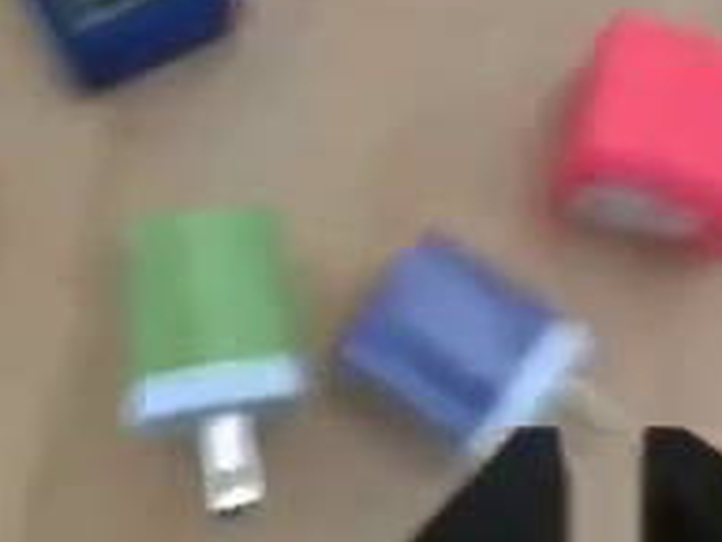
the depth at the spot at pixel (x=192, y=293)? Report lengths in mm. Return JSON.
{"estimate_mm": 210}

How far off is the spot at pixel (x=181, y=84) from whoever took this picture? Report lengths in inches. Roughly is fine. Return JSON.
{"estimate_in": 10}

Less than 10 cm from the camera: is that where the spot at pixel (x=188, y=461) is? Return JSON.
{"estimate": false}

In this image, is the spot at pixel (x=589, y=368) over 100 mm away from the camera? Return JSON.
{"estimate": true}

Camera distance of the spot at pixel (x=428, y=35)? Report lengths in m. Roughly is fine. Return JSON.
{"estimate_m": 0.25}

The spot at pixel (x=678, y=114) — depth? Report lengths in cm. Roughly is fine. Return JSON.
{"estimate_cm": 22}

